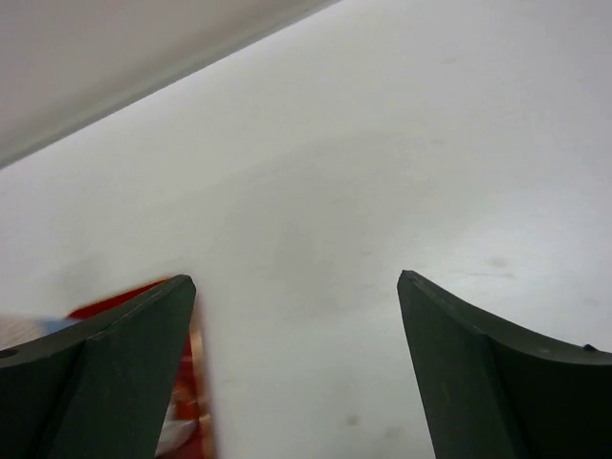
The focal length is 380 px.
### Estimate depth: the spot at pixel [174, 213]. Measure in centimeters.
41.5 centimeters

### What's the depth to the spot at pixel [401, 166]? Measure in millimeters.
349 millimeters

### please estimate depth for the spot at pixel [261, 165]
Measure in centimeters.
39.8 centimeters

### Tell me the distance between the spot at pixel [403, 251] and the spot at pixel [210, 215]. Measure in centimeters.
20.2 centimeters

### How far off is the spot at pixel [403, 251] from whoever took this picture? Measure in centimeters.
32.5 centimeters

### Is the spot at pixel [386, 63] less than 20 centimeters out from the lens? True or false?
false

